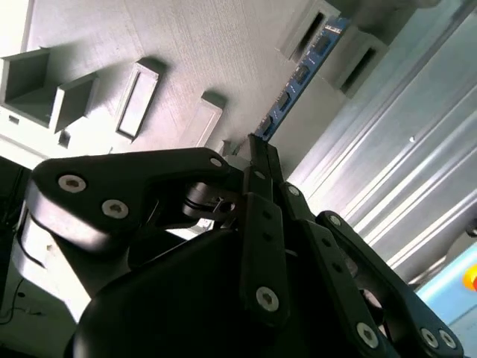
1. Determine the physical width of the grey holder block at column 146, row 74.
The grey holder block at column 146, row 74 is roughly 0.7 in across.
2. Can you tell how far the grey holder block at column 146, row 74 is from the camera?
The camera is separated from the grey holder block at column 146, row 74 by 7.5 in.
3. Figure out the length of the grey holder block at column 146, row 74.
The physical length of the grey holder block at column 146, row 74 comes to roughly 2.3 in.
